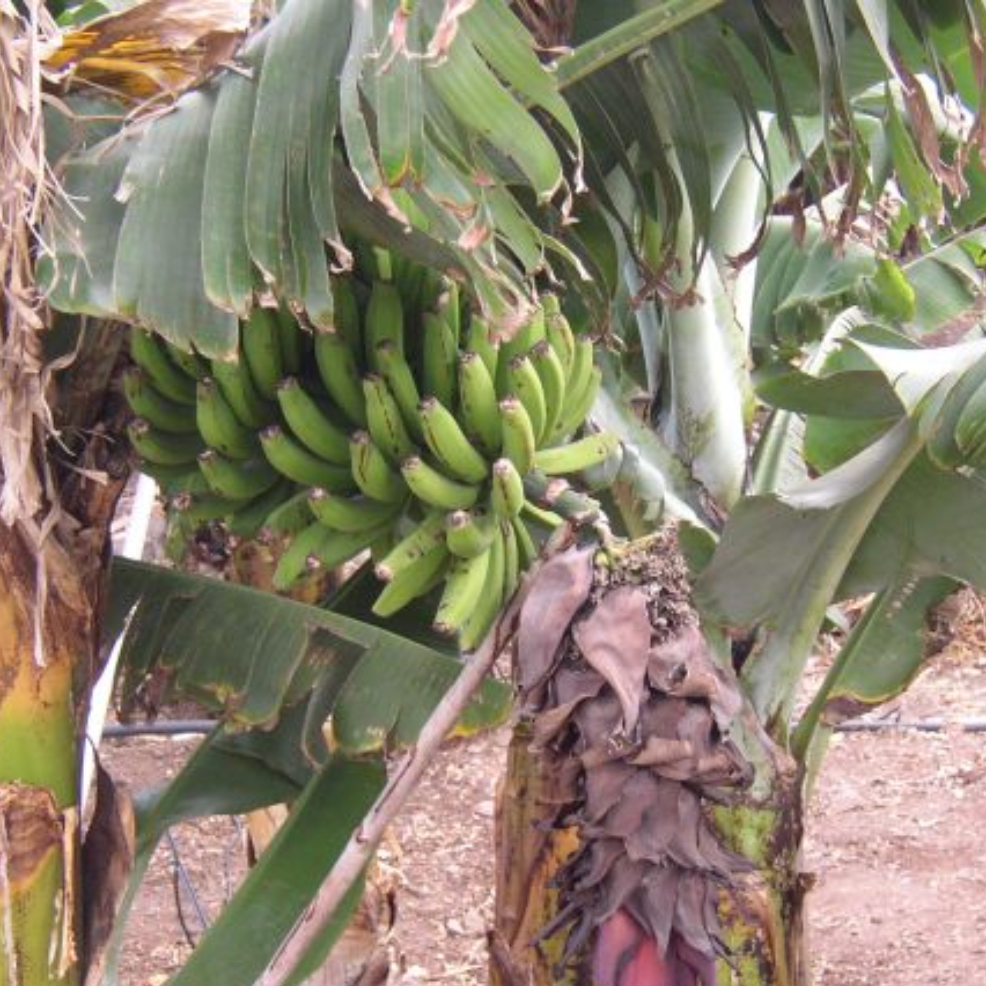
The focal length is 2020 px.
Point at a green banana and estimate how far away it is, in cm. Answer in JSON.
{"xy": [487, 595], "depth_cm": 222.8}
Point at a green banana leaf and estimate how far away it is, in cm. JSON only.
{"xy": [281, 658], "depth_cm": 232.8}
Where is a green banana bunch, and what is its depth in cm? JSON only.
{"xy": [378, 438], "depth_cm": 215.9}
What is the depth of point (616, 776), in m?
1.809
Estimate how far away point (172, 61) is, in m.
2.008
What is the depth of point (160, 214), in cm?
188.6
